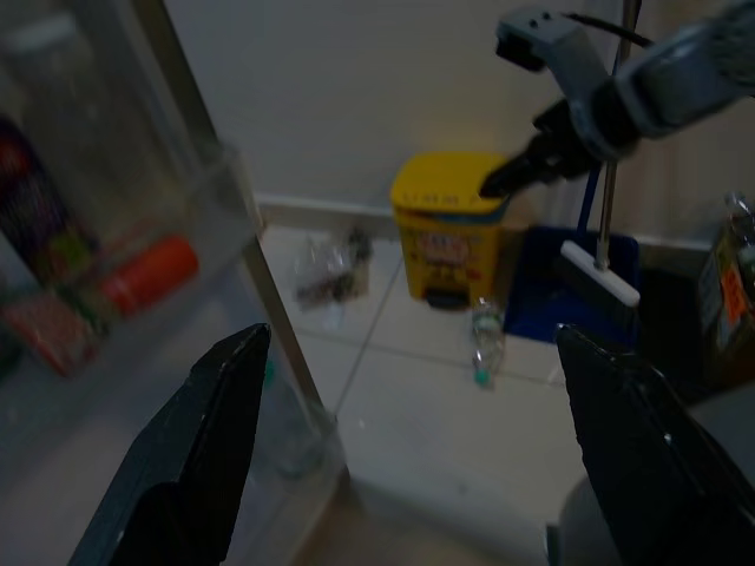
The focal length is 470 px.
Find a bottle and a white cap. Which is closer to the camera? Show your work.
Bottle: pixel (87, 126), depth ≈ 23.9 cm
White cap: pixel (56, 28), depth ≈ 21.3 cm
Comparison: 21.3 < 23.9
Closer: white cap
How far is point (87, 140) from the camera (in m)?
0.243
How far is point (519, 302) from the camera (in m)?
1.058
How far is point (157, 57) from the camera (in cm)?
29.2
